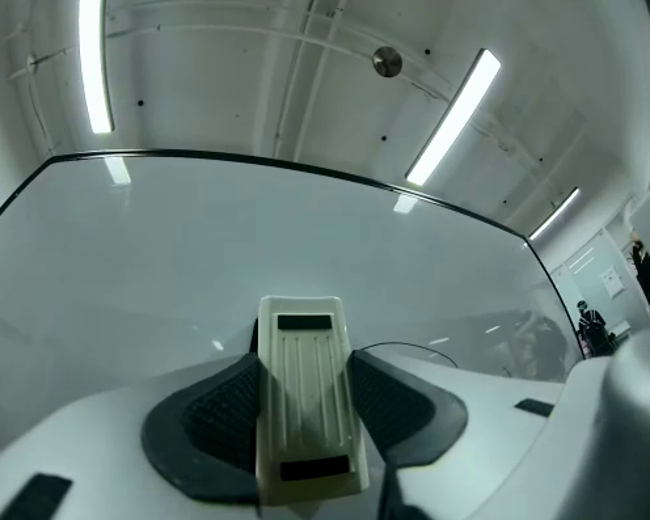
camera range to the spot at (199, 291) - 5.1 inches
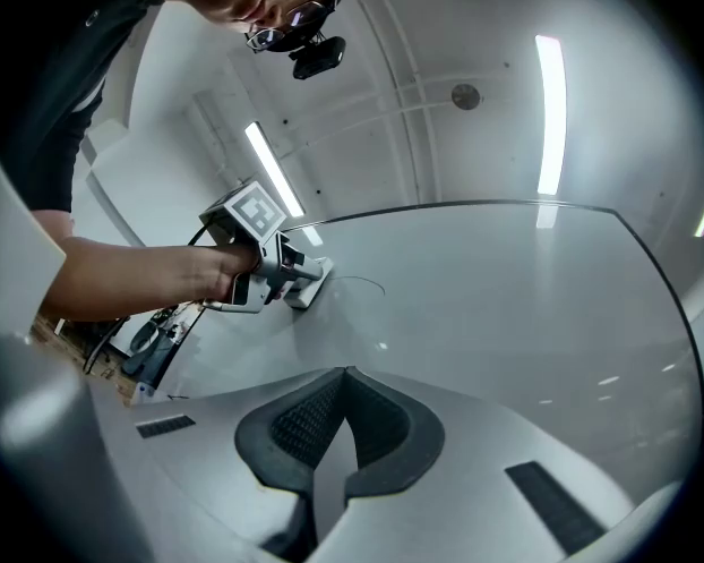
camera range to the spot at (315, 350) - 9.1 inches
